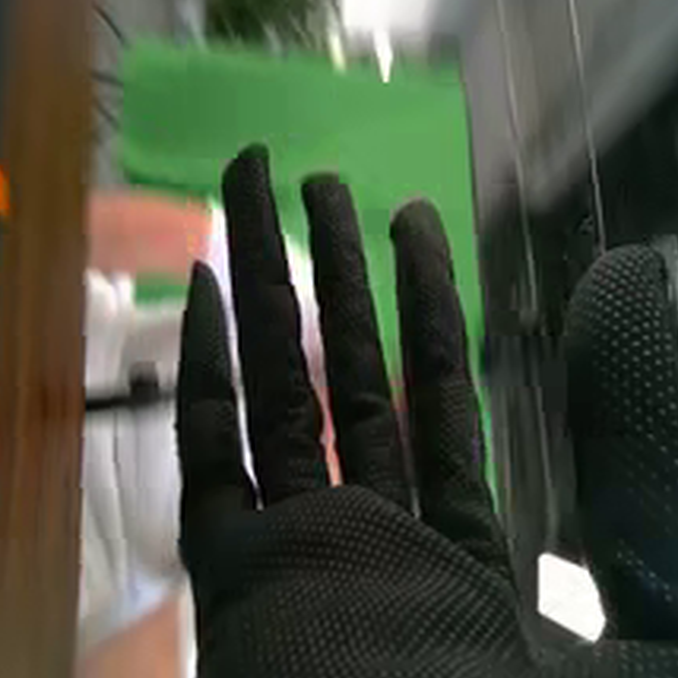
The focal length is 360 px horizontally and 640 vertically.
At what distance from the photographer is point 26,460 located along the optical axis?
1.090 feet

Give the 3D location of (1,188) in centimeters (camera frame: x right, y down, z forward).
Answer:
(-30.3, -7.6, 32.2)

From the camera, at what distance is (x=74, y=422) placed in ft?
1.331

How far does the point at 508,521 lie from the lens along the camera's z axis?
2859 millimetres

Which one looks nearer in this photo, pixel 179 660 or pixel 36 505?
pixel 36 505

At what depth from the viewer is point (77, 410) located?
411mm

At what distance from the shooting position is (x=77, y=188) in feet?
1.431

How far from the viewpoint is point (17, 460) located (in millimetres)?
322

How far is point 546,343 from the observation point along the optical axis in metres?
2.646

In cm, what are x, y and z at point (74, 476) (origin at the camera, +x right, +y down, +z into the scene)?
(-29.6, 8.7, 40.1)

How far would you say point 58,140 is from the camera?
15.94 inches

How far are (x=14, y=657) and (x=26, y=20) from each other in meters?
0.344

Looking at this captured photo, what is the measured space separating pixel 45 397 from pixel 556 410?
2932 millimetres

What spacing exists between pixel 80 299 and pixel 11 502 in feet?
0.528

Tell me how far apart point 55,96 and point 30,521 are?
262mm

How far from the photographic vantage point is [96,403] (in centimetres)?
42.1

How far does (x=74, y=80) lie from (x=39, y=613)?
0.345 metres

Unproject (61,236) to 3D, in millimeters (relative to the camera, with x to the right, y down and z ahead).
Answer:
(-312, -65, 402)

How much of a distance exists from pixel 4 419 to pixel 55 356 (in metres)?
0.076
